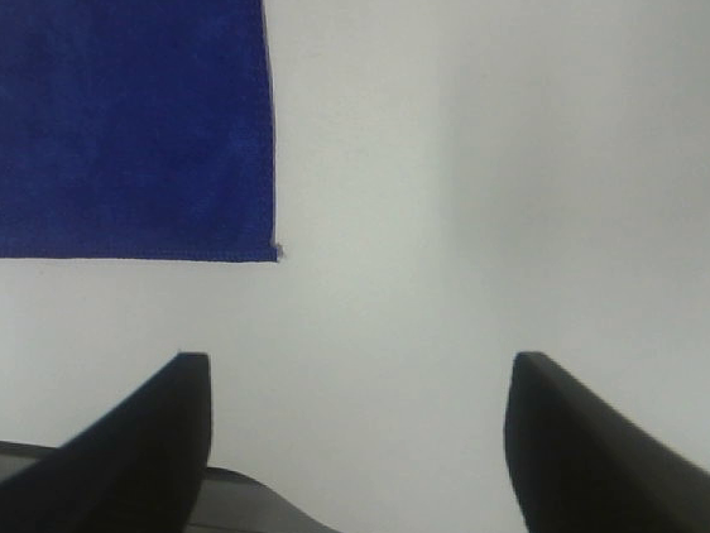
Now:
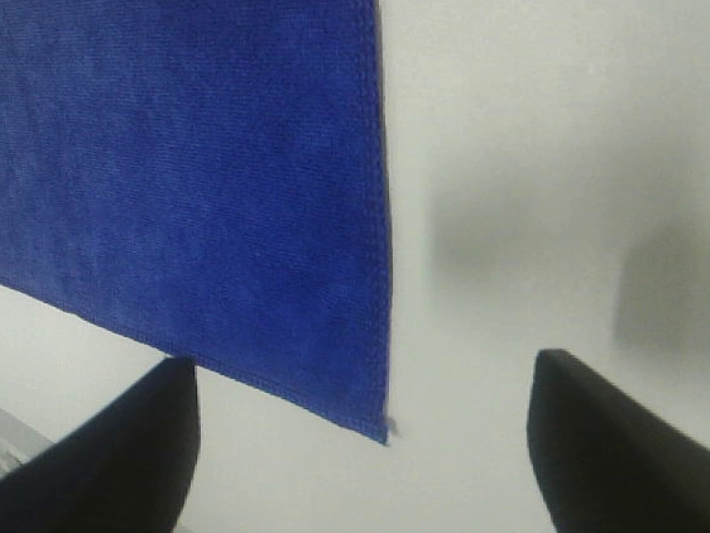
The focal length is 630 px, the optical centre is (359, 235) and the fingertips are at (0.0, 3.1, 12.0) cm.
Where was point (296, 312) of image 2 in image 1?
[194, 177]
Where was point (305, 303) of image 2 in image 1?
[202, 167]
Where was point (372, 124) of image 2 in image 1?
[256, 12]
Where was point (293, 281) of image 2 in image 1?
[191, 151]
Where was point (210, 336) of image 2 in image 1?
[105, 226]
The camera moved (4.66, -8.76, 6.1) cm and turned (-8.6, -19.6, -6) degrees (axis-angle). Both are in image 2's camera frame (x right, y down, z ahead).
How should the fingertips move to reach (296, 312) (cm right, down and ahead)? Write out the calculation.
In image 1: (194, 177)
Lens distortion: small
Corrected for the turn = (194, 177) rotated by (8.6, 19.6, 6) degrees = (424, 76)
Disparity in y = 76 - 312 = -236 px
Pixels from centre = 76 - 235 = -159 px
Depth = (focal length * move down - pixels from centre * move ahead) / disparity = (630 * (-8.76) - (-159) * 6.1) / (-236) = (-5518.8 - (-969.9)) / (-236) = -4548.9 / (-236) = 19.3 cm
Right of the camera = (x - centre x) * depth / focal length = (296 - 359) * 19.3 / 630 = -1.9 cm
Down from the camera = (y - centre y) * depth / focal length = (312 - 235) * 19.3 / 630 = 2.4 cm
Offset = (right, down, depth) - fingertips = (-1.9, 2.4, 19.3) - (0.0, 3.1, 12.0) = (-1.9, -0.7, 7.3) cm
Would the fingertips close on that exact spot? no
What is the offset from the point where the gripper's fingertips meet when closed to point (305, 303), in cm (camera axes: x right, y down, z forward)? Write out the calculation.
In image 1: (202, 167)
Lens distortion: small
Corrected for the turn = (202, 167) rotated by (8.6, 19.6, 6) degrees = (433, 66)
Disparity in y = 66 - 303 = -237 px
Pixels from centre = 66 - 235 = -169 px
Depth = (focal length * move down - pixels from centre * move ahead) / disparity = (630 * (-8.76) - (-169) * 6.1) / (-237) = (-5518.8 - (-1030.9)) / (-237) = -4487.9 / (-237) = 18.9 cm
Right of the camera = (x - centre x) * depth / focal length = (305 - 359) * 18.9 / 630 = -1.6 cm
Down from the camera = (y - centre y) * depth / focal length = (303 - 235) * 18.9 / 630 = 2.0 cm
Offset = (right, down, depth) - fingertips = (-1.6, 2.0, 18.9) - (0.0, 3.1, 12.0) = (-1.6, -1.1, 6.9) cm
Would the fingertips close on that exact spot? no
